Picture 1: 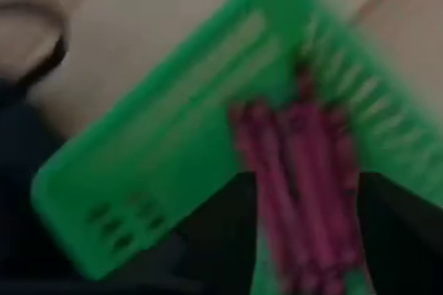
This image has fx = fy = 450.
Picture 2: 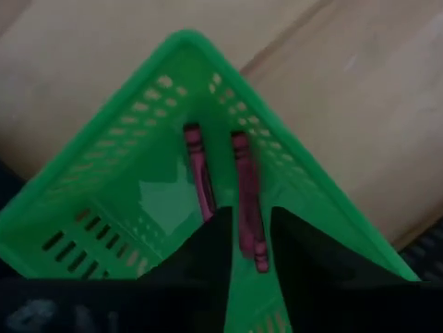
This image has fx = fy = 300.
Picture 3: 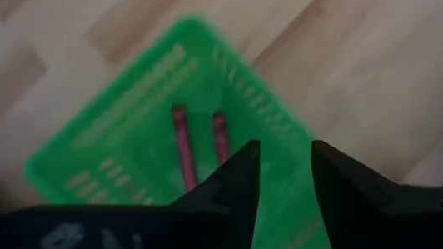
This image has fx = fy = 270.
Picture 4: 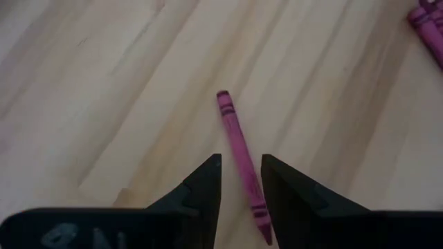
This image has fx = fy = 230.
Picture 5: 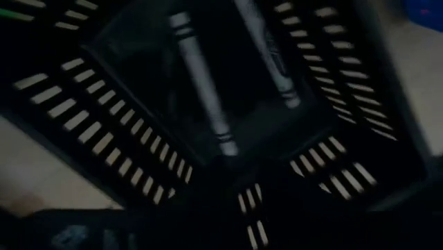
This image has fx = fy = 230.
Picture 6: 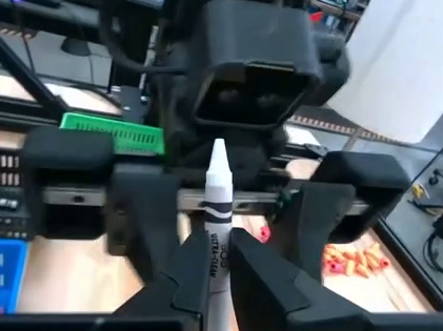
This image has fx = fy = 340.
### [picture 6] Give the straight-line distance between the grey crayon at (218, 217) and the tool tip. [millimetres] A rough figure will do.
The straight-line distance between the gripper tips and the grey crayon at (218, 217) is 11 millimetres.

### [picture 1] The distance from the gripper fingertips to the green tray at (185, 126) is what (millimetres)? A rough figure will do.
Distance from the fingertips to the green tray at (185, 126): 84 millimetres.

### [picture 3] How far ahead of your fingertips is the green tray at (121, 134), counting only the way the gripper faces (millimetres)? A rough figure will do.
Counting only the direction the gripper points, the green tray at (121, 134) is ahead of the jaw tips by 67 millimetres.

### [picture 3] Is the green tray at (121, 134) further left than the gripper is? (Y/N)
Y.

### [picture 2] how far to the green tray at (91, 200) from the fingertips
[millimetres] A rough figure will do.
Distance from the fingertips to the green tray at (91, 200): 100 millimetres.

